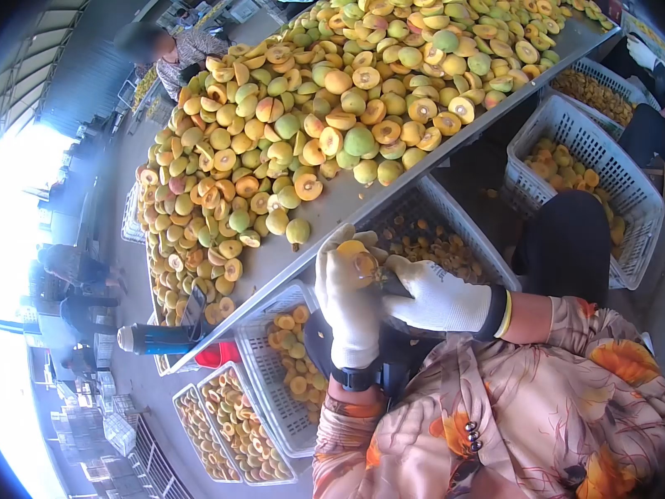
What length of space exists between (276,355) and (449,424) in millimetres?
841

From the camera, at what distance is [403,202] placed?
0.914 m

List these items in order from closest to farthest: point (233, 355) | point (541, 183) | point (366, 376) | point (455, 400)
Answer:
point (455, 400) → point (366, 376) → point (541, 183) → point (233, 355)

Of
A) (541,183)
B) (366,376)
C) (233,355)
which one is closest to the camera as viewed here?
(366,376)

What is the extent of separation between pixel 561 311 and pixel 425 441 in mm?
216

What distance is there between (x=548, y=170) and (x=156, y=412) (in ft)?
10.285

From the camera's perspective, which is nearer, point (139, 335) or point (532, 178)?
point (532, 178)

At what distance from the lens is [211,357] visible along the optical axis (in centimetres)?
103.6

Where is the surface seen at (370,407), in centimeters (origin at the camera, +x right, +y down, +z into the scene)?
(5.1, 21.6, 30.0)

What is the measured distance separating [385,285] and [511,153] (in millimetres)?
529

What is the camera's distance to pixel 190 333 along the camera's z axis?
66.9cm

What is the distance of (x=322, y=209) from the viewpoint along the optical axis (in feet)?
1.976

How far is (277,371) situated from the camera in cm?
88.8

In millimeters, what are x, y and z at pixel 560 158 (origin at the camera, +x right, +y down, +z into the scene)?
(773, -324, 569)

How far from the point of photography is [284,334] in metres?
0.871

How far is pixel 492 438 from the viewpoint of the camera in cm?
14.1

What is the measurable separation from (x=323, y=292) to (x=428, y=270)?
0.413 feet

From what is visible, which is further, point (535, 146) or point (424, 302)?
point (535, 146)

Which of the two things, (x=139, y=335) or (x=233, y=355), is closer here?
(x=139, y=335)

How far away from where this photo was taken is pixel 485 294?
253 mm

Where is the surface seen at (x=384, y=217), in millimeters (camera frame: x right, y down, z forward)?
(190, -117, 928)

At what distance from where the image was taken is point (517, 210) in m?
0.705

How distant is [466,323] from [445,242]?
59.5 centimetres
